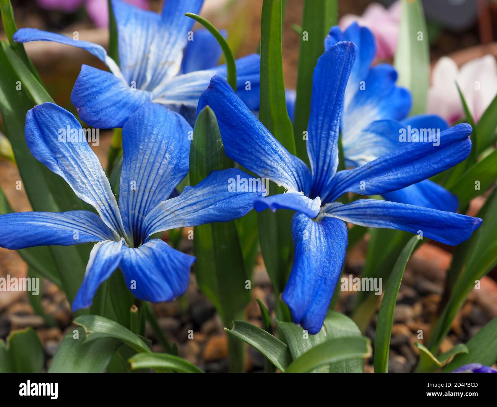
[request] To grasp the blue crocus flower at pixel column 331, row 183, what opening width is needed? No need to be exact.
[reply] 54 mm
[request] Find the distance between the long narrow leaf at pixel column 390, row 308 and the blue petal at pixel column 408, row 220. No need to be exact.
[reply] 21 mm
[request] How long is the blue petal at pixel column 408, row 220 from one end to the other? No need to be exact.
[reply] 27 mm
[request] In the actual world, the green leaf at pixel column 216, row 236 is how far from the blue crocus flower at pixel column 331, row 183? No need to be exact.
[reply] 28 mm
